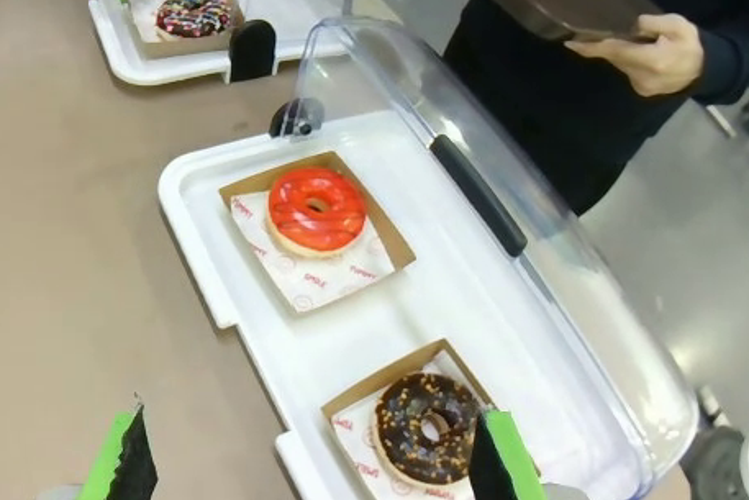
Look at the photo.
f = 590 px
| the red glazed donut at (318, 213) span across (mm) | 87 |
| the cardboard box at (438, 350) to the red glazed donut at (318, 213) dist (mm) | 160 |
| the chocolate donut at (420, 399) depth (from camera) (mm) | 447 |
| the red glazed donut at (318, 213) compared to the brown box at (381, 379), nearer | brown box |
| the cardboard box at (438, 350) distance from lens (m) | 0.474 |
